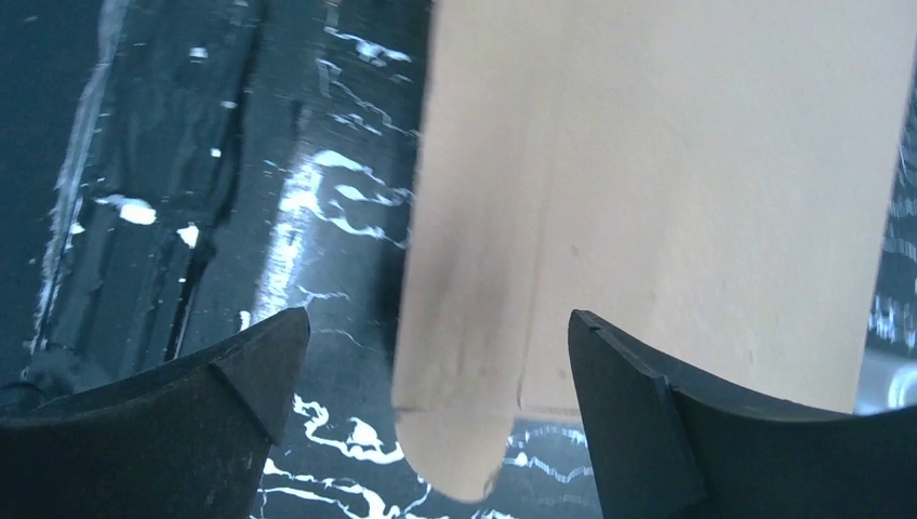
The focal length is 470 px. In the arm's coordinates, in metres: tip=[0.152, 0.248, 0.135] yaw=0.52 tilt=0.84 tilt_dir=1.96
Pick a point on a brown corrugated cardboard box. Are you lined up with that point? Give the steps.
Brown corrugated cardboard box: pixel (660, 135)
Going straight down, the gripper lands at: (419, 299)
Error right in the image ≈ 0.111 m
Error up in the image ≈ 0.075 m
Image right, in the arm's axes = (cos(yaw), sin(yaw)) = (cos(0.52), sin(0.52)) = (0.868, 0.497)
Image up, in the arm's axes = (-sin(yaw), cos(yaw)) = (-0.497, 0.868)
Move = error right × image right + error up × image up = 0.111 × (0.868, 0.497) + 0.075 × (-0.497, 0.868) = (0.059, 0.120) m
Goal = tip + move = (0.152, 0.248) + (0.059, 0.120) = (0.211, 0.368) m
Distance to move = √(0.059² + 0.120²) = 0.134 m
Lined up (within 0.02 m)? 0.134 ≥ 0.02, so no
